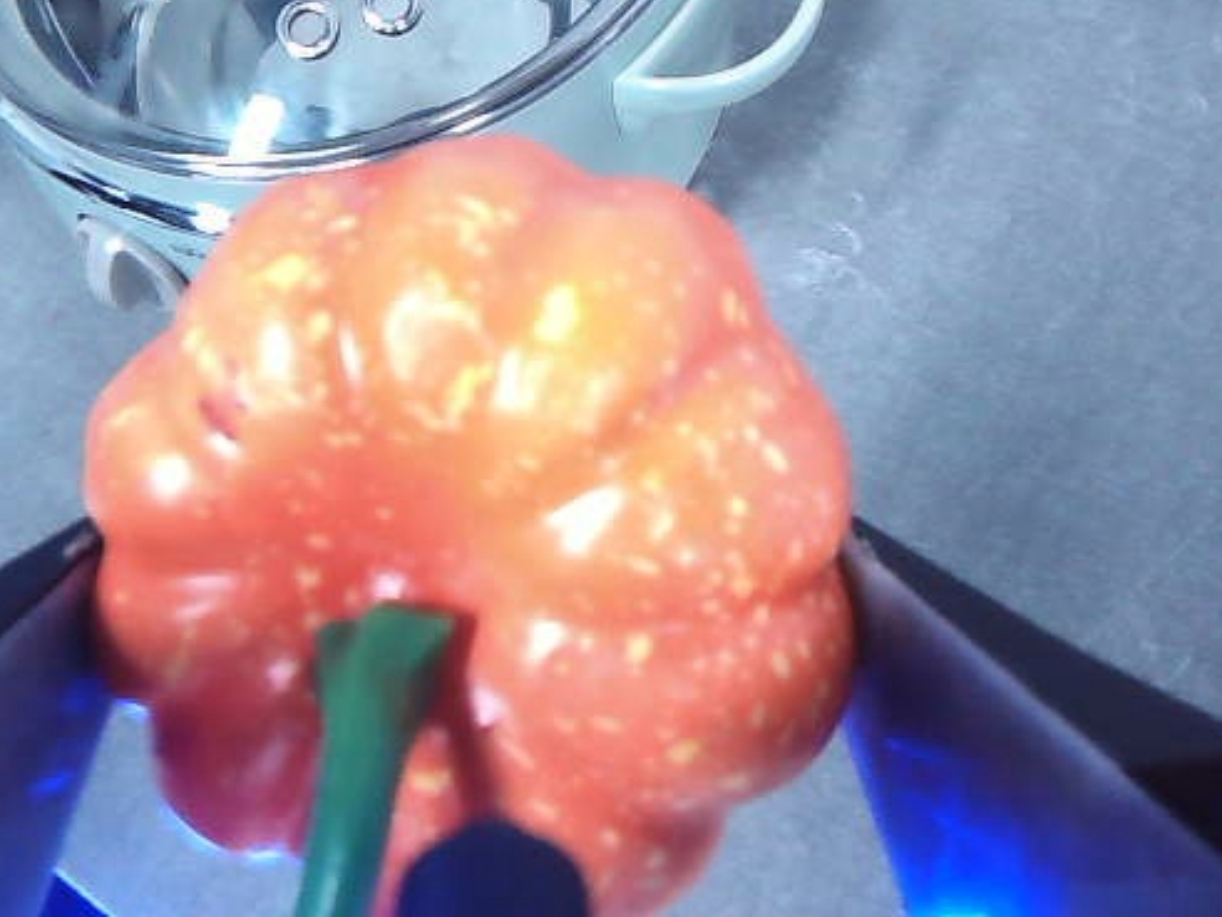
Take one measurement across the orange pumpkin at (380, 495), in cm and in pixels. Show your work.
Physical size ≈ 6.9 cm
Edge pixels: (88, 442), (839, 578)
Size in the image = √((839 − 88)² + (578 − 442)²) = 763 px
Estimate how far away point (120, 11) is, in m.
0.426
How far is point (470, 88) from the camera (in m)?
0.430
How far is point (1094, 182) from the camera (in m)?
0.400
